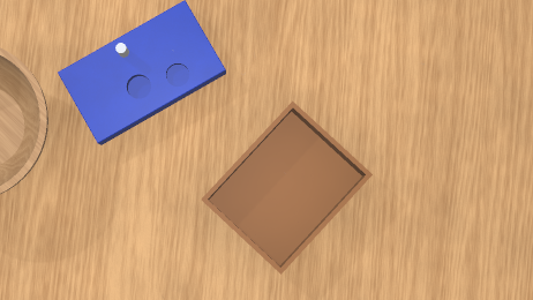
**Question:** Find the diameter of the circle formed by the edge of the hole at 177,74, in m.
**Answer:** 0.017

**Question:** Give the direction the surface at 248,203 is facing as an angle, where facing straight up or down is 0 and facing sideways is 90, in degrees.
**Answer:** 0

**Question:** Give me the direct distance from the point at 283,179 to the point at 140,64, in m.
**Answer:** 0.134

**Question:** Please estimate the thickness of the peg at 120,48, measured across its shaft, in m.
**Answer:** 0.008

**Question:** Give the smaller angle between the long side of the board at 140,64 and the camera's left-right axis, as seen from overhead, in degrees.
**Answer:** 30

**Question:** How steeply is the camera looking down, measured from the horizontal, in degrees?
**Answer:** 85

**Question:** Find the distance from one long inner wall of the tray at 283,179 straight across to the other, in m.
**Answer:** 0.071

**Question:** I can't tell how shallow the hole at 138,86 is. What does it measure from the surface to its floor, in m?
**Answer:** 0.007

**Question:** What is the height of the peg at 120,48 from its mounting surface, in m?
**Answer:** 0.015

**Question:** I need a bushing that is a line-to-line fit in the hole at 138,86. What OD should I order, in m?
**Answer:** 0.018

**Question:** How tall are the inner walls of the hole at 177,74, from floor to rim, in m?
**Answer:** 0.004

